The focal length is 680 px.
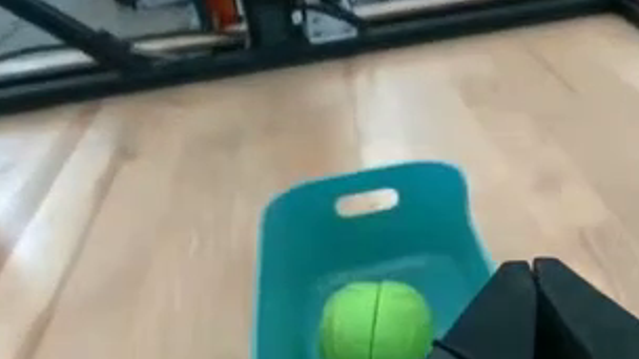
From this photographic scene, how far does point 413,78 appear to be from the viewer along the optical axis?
2.067 feet

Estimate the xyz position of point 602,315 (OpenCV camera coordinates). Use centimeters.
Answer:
(3.4, 1.6, 7.7)

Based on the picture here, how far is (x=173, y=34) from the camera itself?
83.3cm

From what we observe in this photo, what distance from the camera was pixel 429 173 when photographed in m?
0.357

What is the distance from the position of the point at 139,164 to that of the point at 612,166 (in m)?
0.365

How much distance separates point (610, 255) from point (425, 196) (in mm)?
107

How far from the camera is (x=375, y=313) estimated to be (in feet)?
0.965

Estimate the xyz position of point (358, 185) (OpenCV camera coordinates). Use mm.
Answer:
(22, 3, 364)

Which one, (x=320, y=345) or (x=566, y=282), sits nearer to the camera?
(x=566, y=282)

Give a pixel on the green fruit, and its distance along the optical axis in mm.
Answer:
(375, 328), 290 mm

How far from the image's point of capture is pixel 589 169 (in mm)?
431

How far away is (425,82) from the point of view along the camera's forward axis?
619mm

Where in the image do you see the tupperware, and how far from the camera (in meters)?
(291, 263), 0.360 meters

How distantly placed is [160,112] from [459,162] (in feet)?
1.040

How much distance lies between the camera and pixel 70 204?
0.538 meters

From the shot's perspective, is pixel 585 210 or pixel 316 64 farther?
pixel 316 64

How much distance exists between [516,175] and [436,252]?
0.108 metres

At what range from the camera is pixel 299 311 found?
1.156 feet

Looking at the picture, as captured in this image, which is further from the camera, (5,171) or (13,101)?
(13,101)
